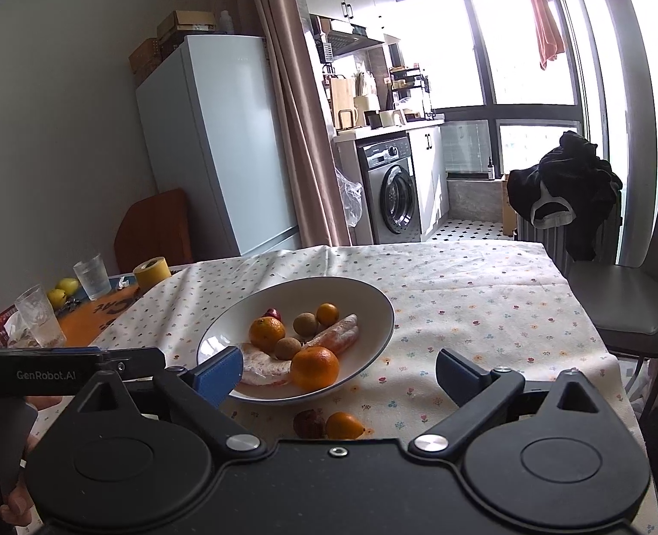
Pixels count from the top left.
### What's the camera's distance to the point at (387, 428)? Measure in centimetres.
It's 22.5 cm away.

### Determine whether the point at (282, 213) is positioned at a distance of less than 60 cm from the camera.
no

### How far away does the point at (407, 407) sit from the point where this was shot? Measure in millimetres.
It's about 240 mm away.

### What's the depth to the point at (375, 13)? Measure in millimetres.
It's about 1833 mm away.

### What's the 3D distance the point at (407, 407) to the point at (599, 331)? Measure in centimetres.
approx 74.4 cm

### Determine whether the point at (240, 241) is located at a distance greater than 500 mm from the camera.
yes

